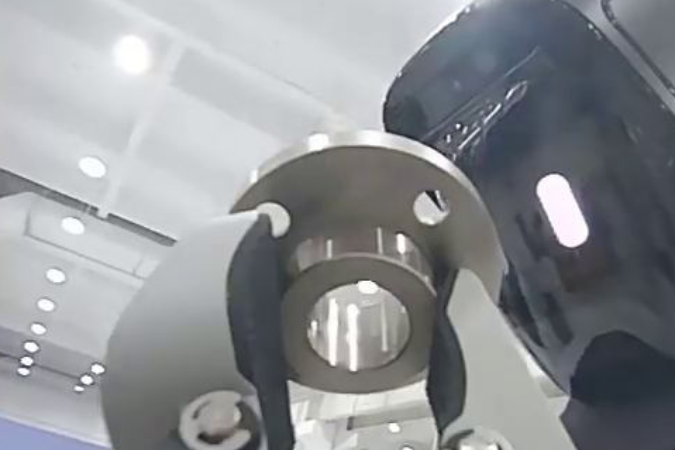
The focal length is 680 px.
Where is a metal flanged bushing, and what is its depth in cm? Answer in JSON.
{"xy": [378, 210], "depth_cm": 13.7}
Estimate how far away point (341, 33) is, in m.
5.572
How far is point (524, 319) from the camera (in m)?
0.382
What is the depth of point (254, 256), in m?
0.121
